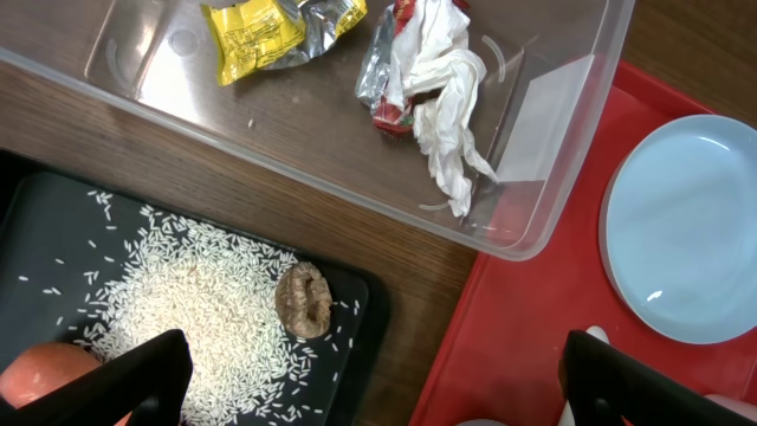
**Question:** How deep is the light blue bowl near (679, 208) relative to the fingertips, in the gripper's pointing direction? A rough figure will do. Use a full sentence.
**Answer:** Only counting the approach direction, the light blue bowl is forward of the fingertip plane by 9 in.

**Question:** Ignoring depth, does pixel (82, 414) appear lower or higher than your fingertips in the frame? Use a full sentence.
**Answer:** In the frame, pixel (82, 414) appears lower than the fingertips.

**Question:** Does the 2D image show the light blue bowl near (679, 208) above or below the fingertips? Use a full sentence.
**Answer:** The light blue bowl near (679, 208) appears above the fingertips in the 2D image.

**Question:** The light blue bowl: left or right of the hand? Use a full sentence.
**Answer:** The light blue bowl lies to the gripper's right.

